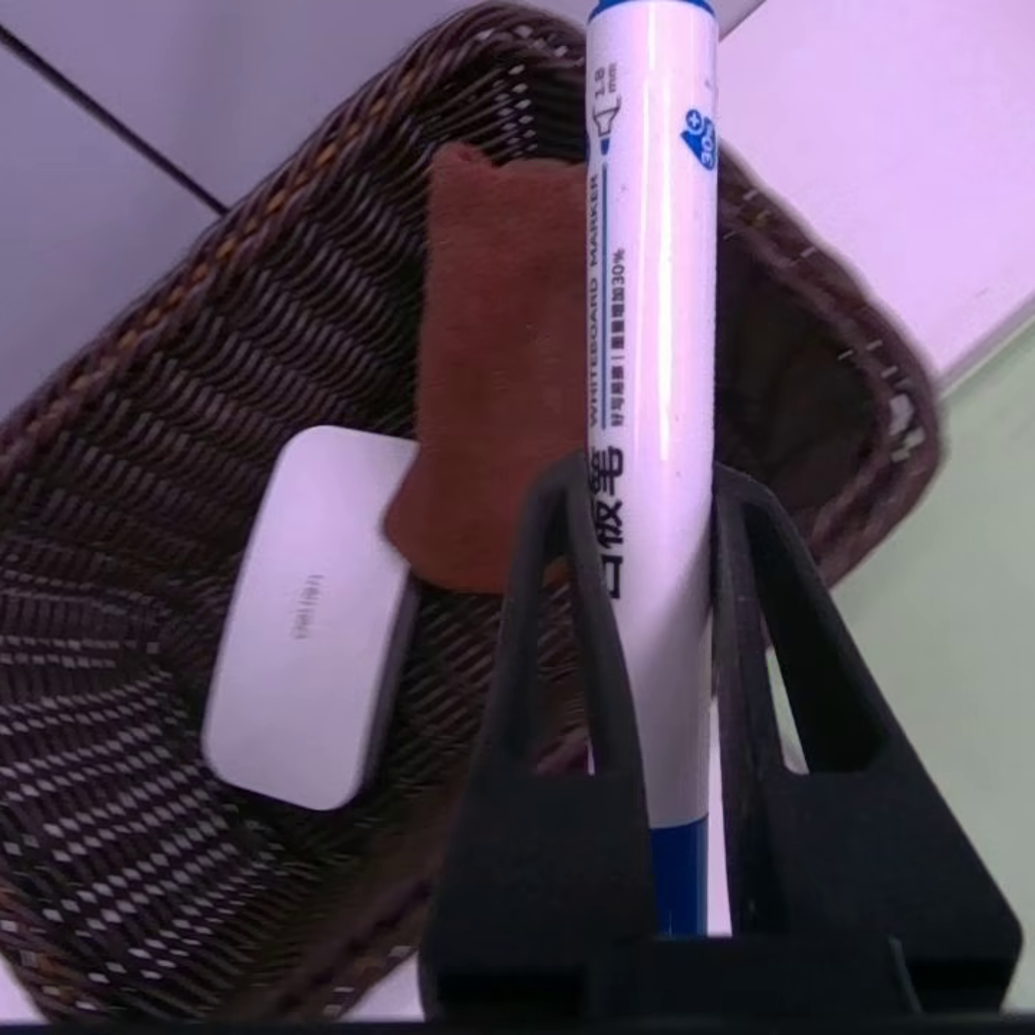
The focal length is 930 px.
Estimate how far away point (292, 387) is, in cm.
32.5
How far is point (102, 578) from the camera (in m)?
0.343
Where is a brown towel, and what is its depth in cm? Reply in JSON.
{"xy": [503, 421], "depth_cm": 26.6}
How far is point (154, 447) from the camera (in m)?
0.311
